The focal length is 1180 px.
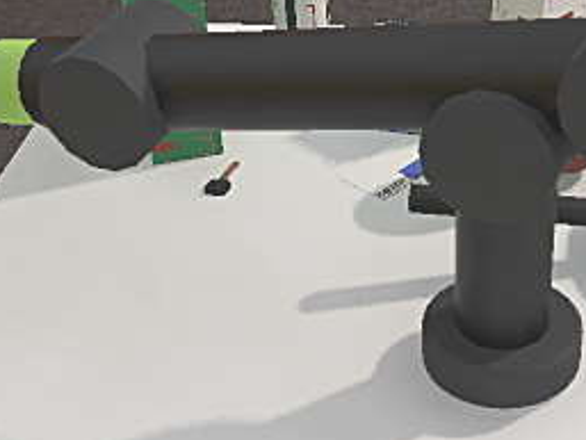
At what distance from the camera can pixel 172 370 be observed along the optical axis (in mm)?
830

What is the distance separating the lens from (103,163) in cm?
79.1

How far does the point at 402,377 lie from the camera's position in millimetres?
804

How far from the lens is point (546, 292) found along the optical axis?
754 mm

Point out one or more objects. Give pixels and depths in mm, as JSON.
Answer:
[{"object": "card", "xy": [388, 169], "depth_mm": 1017}]

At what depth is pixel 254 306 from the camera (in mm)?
880

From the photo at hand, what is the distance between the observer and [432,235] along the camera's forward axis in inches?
36.80

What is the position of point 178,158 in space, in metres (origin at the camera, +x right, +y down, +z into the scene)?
(-0.100, -0.054, 1.053)

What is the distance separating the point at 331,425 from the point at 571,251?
0.256m

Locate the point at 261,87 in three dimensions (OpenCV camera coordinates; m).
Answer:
(-0.019, -0.081, 0.723)

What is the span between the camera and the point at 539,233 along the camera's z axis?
28.24 inches

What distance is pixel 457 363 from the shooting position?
0.762 meters

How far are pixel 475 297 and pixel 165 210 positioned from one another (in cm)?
33.4
